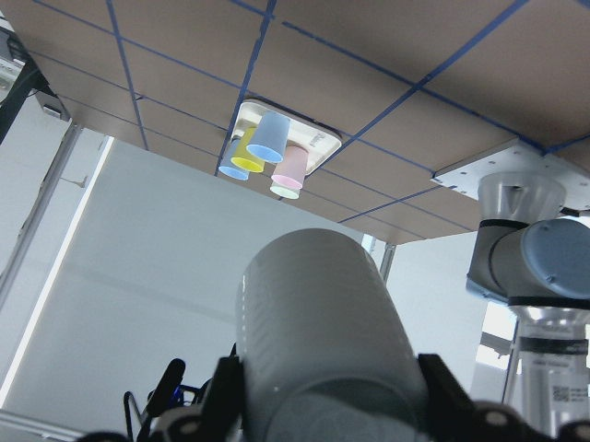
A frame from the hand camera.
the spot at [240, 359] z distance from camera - 0.144 metres
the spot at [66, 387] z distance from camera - 2.368 metres
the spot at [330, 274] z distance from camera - 0.149 metres
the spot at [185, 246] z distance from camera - 2.611 metres
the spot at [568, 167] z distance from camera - 0.699 metres
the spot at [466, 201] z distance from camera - 0.999 metres
